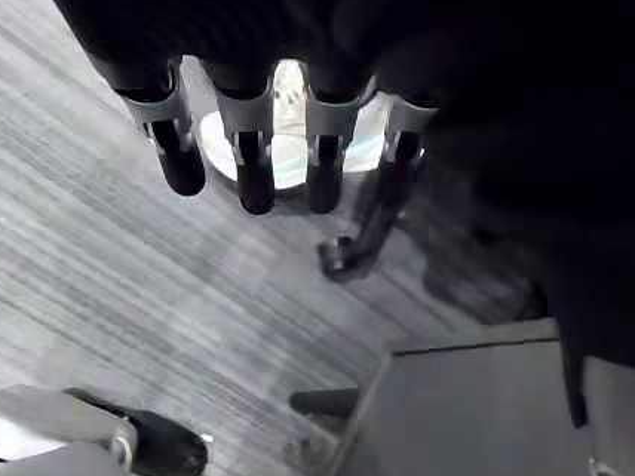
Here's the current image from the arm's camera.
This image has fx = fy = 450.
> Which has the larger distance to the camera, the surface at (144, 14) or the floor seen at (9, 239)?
The floor seen at (9, 239).
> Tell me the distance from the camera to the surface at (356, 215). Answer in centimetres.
70.0 cm.
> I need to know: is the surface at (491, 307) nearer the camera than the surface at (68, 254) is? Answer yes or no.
No.
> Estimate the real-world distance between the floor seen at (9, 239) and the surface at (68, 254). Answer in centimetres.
6.2 cm.
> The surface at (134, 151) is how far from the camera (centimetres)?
60.4 cm.
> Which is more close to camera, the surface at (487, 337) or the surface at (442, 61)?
The surface at (442, 61).
